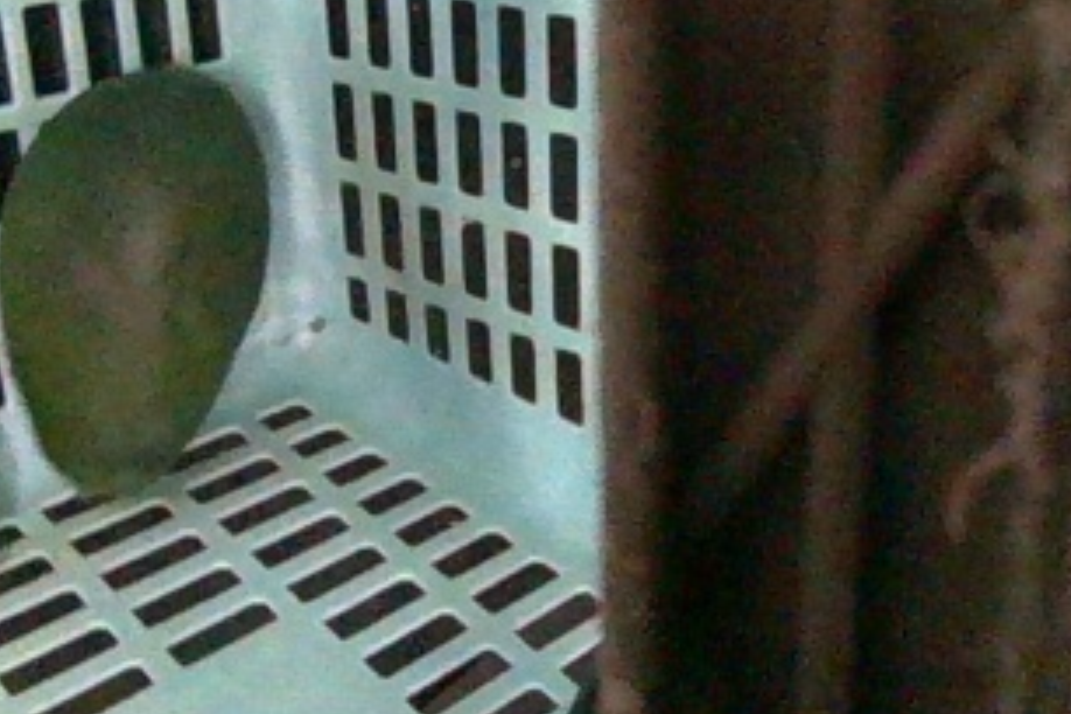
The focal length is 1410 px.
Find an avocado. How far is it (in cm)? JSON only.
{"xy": [134, 274], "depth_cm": 30.7}
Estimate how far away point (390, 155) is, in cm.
34.3
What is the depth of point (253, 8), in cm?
34.0
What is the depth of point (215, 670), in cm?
28.3
